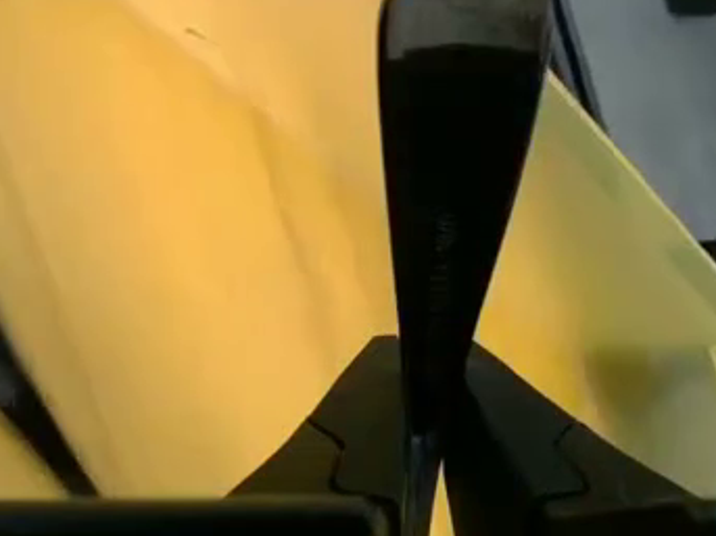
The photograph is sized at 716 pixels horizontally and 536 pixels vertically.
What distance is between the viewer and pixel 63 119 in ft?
0.46

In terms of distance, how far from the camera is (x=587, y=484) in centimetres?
6.2

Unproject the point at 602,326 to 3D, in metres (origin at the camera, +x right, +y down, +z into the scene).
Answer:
(0.077, 0.019, 0.214)

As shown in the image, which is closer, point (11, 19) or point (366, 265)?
point (11, 19)

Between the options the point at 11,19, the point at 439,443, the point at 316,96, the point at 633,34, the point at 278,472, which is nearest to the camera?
the point at 278,472

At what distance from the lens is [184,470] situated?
0.15 metres

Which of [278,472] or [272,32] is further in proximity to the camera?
[272,32]

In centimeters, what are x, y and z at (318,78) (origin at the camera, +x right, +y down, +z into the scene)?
(-1.1, -5.2, 18.3)

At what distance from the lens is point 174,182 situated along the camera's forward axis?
0.505 ft

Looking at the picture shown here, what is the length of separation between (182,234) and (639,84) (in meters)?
2.15

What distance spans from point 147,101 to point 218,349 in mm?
59

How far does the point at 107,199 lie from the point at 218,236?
27 mm

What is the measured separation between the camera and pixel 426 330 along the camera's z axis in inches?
3.03

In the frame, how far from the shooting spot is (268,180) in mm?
170

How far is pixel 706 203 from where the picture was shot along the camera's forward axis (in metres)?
2.21

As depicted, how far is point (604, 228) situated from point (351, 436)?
0.13 m

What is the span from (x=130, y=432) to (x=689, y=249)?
5.72 inches

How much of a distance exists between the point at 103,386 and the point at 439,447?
0.08 meters

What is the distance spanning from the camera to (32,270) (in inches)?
5.22

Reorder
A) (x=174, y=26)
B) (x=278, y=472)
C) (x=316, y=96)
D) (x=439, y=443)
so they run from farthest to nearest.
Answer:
(x=316, y=96)
(x=174, y=26)
(x=439, y=443)
(x=278, y=472)

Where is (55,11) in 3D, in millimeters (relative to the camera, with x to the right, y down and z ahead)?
(-65, -55, 141)

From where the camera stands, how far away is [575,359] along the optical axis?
22.8cm

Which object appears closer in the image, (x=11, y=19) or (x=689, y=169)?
(x=11, y=19)
